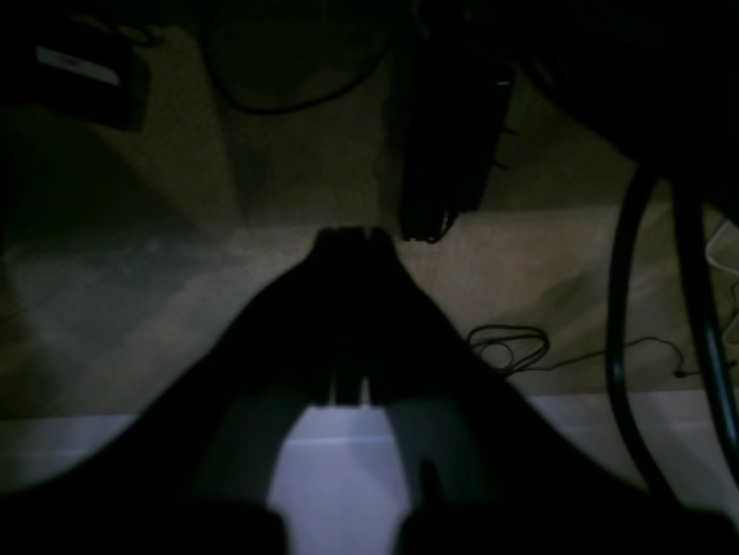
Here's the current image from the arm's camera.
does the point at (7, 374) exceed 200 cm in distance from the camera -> No.
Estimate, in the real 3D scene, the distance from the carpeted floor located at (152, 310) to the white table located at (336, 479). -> 69.3 cm.
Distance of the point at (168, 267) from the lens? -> 83.1 cm.
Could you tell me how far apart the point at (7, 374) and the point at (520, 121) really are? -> 137.0 cm.
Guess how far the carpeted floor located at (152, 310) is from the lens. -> 91.2 cm.
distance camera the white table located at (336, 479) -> 118.3 cm.
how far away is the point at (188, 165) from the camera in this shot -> 67.7 cm.
